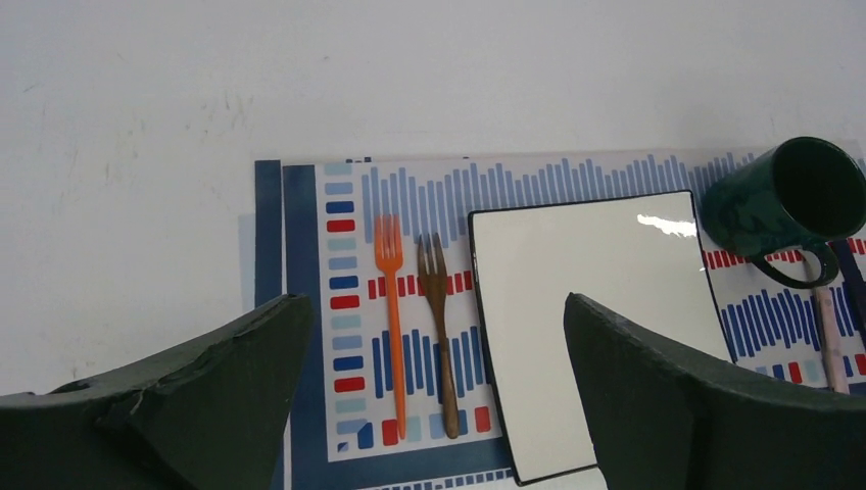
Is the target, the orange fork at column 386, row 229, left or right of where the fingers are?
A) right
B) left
B
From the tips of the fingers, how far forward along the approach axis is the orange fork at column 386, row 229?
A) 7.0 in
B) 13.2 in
A
